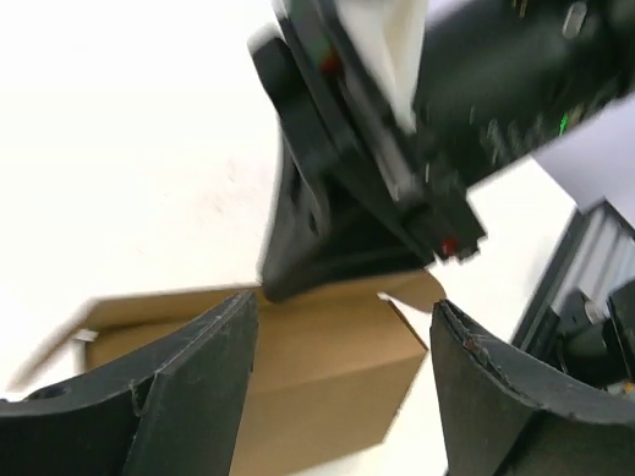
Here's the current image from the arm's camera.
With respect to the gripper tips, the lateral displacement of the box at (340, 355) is 5 millimeters left.
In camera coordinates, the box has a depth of 254 millimeters.
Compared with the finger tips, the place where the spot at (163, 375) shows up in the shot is lower.
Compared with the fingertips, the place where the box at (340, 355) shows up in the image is lower.
